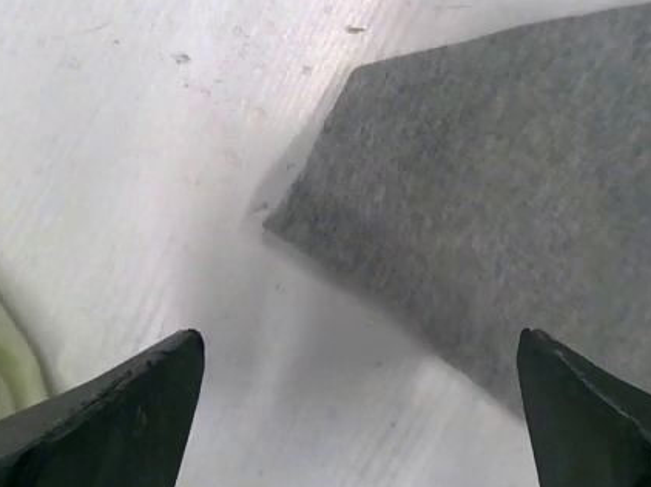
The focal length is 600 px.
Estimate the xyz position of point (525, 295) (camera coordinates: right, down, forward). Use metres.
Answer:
(0.062, 0.016, 0.180)

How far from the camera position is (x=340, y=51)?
171 mm

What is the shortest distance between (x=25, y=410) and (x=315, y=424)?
103mm

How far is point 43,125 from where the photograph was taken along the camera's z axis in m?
0.17

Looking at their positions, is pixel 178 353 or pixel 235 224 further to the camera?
pixel 235 224

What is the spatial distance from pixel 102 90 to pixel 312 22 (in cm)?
6.1

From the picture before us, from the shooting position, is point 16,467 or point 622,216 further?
point 622,216

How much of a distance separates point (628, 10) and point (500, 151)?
58 millimetres

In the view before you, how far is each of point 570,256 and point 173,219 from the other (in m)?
0.12

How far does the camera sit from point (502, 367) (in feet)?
0.60

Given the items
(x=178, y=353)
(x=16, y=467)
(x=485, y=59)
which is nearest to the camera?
(x=16, y=467)

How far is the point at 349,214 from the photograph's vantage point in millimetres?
177

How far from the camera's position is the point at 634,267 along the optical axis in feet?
0.59

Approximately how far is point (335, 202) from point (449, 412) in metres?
0.07

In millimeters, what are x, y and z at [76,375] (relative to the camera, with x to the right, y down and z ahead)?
(-71, 38, 183)

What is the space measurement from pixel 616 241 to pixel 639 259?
10 mm

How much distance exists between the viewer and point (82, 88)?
6.79 inches

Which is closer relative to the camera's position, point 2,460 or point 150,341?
point 2,460

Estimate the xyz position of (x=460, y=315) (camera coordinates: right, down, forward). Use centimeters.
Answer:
(4.1, 2.2, 18.1)

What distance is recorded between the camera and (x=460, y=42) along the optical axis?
0.559 ft

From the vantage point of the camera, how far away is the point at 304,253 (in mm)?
178

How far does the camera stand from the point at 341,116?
17.3 centimetres

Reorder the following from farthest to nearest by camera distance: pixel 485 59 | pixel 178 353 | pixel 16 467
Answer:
pixel 485 59, pixel 178 353, pixel 16 467
